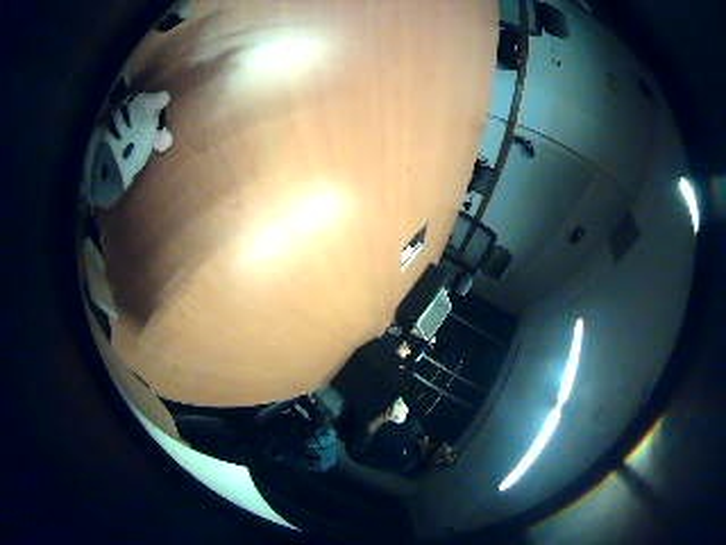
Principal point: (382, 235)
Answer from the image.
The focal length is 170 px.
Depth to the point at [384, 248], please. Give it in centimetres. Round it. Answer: 39 centimetres.
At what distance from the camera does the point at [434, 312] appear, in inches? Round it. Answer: 44 inches.
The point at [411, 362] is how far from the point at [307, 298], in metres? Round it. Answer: 1.25 metres.
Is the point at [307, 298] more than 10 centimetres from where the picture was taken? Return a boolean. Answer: True
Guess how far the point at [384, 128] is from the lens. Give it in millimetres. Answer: 208 millimetres.
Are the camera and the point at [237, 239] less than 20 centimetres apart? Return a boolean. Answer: True
